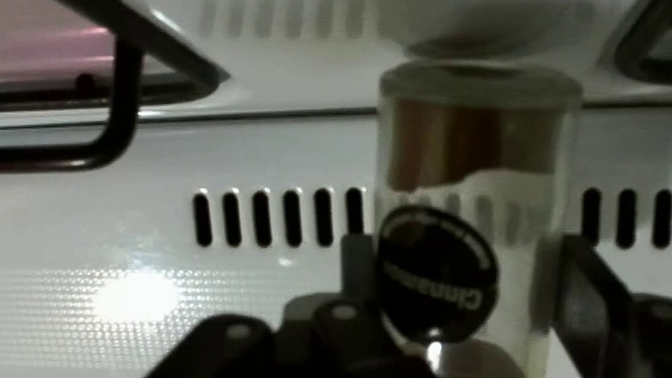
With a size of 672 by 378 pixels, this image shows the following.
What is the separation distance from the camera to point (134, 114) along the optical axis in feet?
0.541

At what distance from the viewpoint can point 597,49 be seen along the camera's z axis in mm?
164

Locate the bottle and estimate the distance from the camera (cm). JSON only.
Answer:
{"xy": [481, 185], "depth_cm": 13.8}

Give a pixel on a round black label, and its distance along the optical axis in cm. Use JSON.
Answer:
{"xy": [439, 274], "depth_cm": 14.2}

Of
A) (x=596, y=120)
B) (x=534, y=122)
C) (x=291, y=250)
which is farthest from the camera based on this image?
(x=291, y=250)

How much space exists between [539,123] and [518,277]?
0.032m

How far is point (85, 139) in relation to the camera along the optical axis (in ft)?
0.782

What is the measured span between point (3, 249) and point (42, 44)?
0.100 m

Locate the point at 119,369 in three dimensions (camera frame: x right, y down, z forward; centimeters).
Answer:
(-8.3, 6.9, 26.3)

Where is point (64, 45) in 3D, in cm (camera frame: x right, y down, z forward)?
(-7.7, -4.1, 19.7)

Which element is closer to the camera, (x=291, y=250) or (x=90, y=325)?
(x=291, y=250)

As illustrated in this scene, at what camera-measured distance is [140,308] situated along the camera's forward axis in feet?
0.838

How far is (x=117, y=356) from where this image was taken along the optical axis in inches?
10.32

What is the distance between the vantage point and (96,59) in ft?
0.685

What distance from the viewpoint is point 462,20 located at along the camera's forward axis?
146 mm

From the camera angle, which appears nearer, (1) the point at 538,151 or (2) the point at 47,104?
(1) the point at 538,151

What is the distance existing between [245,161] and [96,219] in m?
0.062

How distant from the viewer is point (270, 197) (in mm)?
236

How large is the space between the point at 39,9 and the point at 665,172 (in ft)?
0.604
